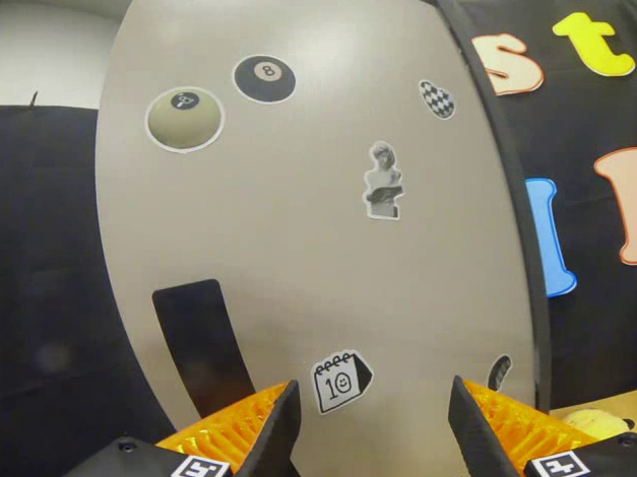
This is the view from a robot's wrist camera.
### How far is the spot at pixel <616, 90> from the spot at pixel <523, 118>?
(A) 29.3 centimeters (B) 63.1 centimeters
(A) 29.3 centimeters

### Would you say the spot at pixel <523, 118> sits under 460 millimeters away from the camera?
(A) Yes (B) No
(B) No

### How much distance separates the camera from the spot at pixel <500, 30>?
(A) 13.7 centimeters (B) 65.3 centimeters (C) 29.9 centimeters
(B) 65.3 centimeters

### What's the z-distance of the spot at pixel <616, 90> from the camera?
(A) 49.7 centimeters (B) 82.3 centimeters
(A) 49.7 centimeters

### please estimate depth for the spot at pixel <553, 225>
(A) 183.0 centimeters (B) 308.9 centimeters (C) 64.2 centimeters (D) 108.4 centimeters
(C) 64.2 centimeters

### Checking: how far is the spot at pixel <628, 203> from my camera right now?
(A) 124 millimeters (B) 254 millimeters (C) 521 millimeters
(C) 521 millimeters

